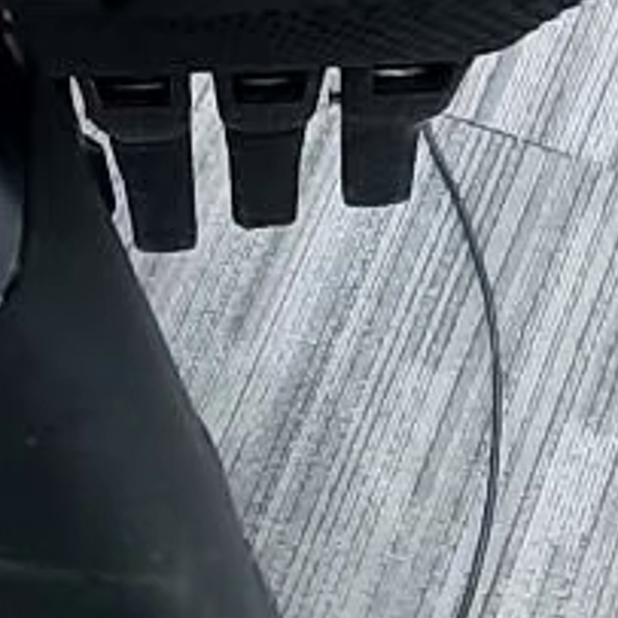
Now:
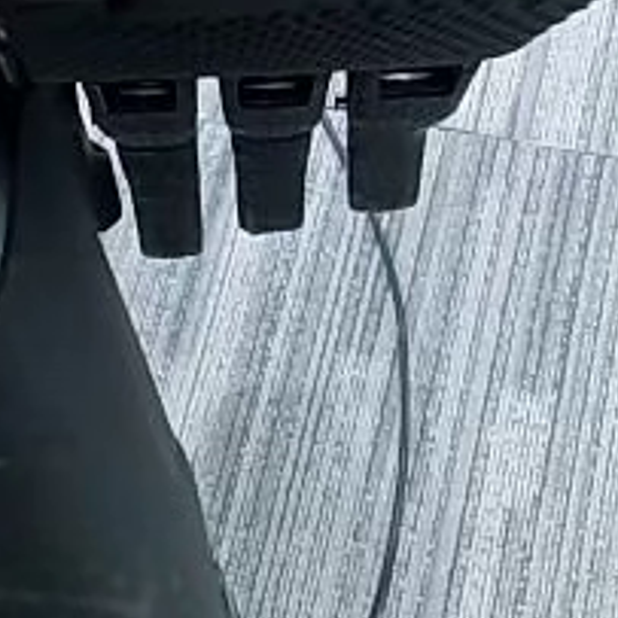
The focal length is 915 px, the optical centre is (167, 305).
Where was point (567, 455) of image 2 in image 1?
out of view
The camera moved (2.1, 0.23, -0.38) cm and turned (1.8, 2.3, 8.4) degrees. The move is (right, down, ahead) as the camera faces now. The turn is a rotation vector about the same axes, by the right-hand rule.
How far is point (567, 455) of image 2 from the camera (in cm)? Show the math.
Same point in image 1: out of view, so can't triangulate
Depth ≈ 53.0 cm
